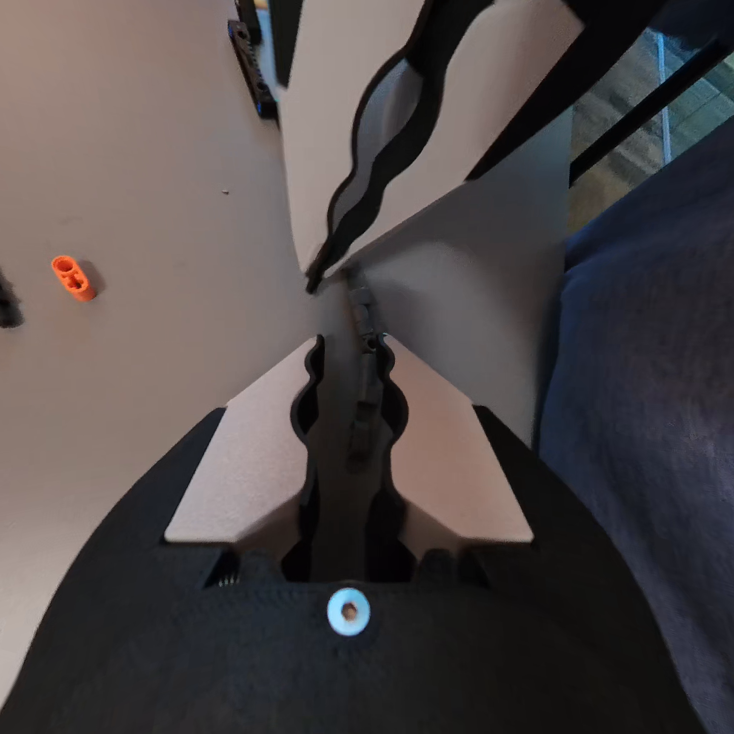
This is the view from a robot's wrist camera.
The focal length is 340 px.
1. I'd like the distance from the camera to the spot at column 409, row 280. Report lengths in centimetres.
18.9 cm
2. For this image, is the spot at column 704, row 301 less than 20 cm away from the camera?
Yes
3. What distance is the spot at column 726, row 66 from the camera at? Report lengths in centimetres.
252.7 cm
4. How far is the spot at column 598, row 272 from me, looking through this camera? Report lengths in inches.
7.3 in
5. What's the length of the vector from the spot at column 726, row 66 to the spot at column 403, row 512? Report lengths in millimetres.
4053 mm
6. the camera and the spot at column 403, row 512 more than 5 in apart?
No
